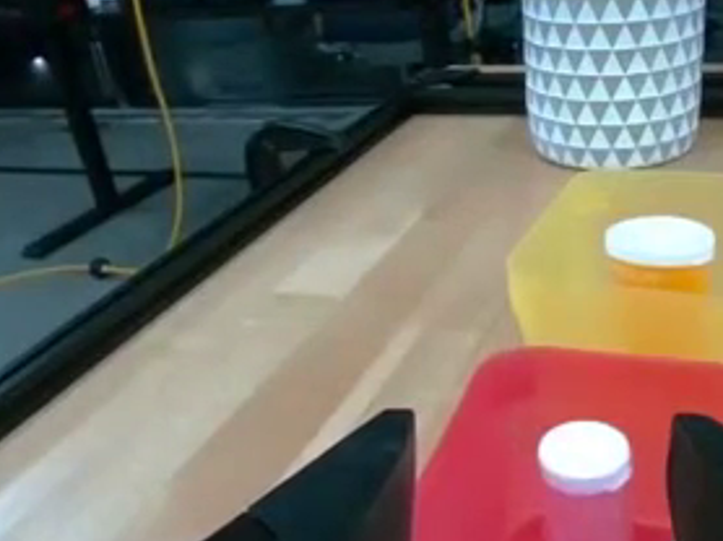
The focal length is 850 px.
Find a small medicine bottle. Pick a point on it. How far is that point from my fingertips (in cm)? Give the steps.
Where the fingertips would meet: at (548, 457), depth ≈ 11.0 cm
Small medicine bottle: at (581, 446), depth ≈ 24.7 cm
Ahead = object depth − fingertip depth = 24.7 − 11.0 = 13.7 cm
Right of the fingertips ≈ 2.2 cm
Down from the fingertips ≈ 2.1 cm
Total distance = √(ahead² + right² + down²) = √(13.7² + 2.2² + 2.1²) = 14.0 cm
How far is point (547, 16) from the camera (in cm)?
58.7
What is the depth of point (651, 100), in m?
0.595
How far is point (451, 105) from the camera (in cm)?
78.6
